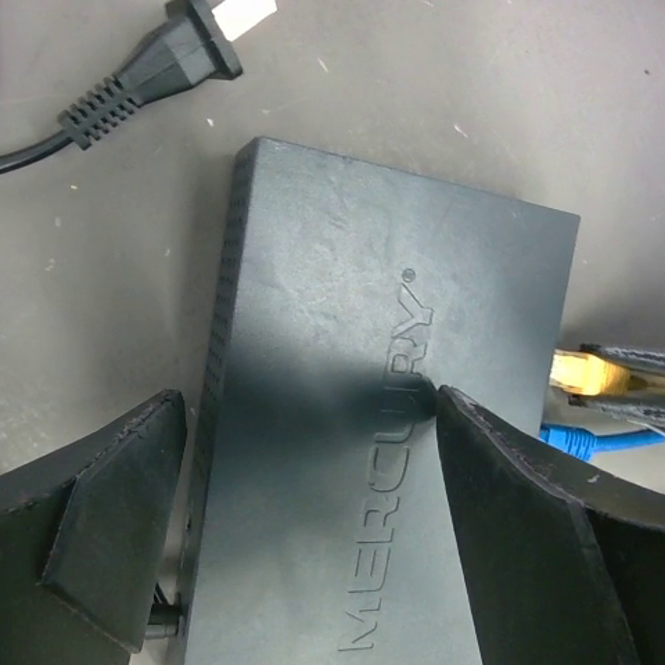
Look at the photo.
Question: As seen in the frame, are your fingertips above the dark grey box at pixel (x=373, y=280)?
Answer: No.

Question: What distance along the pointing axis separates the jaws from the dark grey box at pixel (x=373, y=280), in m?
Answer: 0.019m.

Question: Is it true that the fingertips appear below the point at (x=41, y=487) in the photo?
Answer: No.

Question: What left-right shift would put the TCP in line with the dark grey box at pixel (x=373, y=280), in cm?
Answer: Right by 1.6cm.

